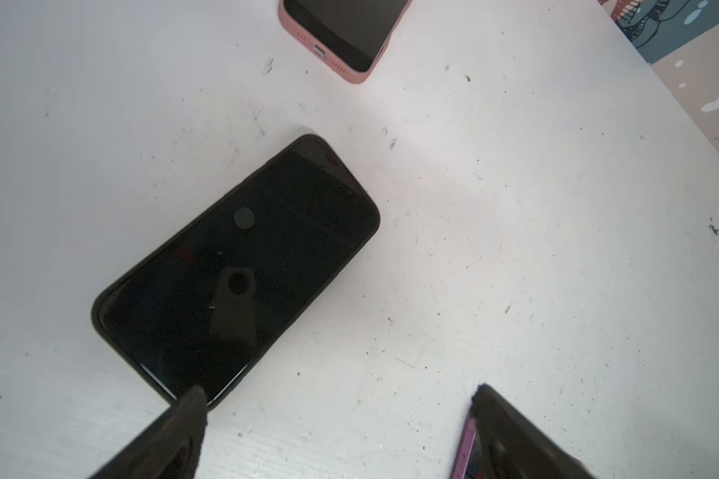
Should a hand pushing the phone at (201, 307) toward the gripper rest on its left side, camera's view?
A) no B) yes
B
In a left-right mirrored copy of this photo, which side shows the phone, left or right?
A) left B) right
B
